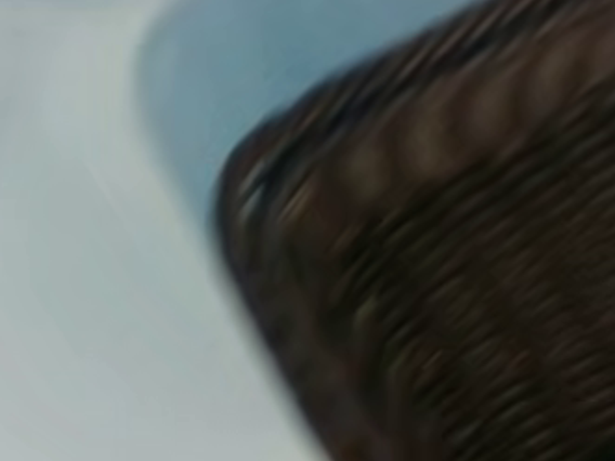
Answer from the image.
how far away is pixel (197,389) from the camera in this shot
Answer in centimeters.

around 28.3 centimeters

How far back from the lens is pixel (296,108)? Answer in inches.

around 11.0 inches

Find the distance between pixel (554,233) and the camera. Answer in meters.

around 0.291 meters

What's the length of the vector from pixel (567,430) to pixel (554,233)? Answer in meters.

around 0.059 meters

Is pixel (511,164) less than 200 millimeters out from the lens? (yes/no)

no

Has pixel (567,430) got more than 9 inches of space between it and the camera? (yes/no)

yes

